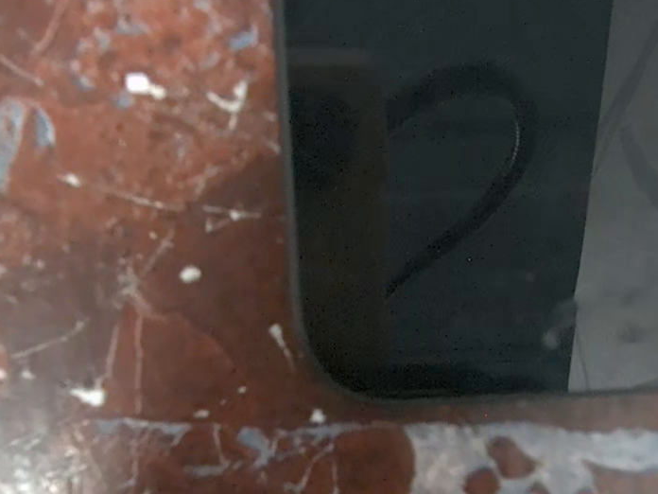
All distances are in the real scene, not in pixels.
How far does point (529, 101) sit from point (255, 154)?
0.108 ft

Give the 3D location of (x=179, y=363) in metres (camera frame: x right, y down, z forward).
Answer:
(-0.020, 0.015, 0.083)

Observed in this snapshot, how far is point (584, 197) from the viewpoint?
0.079 metres

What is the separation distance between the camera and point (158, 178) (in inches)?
3.16

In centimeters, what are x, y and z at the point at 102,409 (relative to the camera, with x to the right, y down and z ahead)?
(-3.1, 2.1, 8.4)

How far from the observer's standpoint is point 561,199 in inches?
3.12

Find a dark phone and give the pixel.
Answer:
(579, 48)

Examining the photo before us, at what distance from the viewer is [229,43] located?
0.079 meters

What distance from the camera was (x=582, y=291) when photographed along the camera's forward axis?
0.267 ft

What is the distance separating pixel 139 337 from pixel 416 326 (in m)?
0.036

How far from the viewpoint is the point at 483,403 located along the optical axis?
0.086 meters

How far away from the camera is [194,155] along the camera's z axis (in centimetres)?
8.0

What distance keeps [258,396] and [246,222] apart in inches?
0.86

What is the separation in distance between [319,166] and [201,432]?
0.037m

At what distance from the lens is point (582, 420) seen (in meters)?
0.087
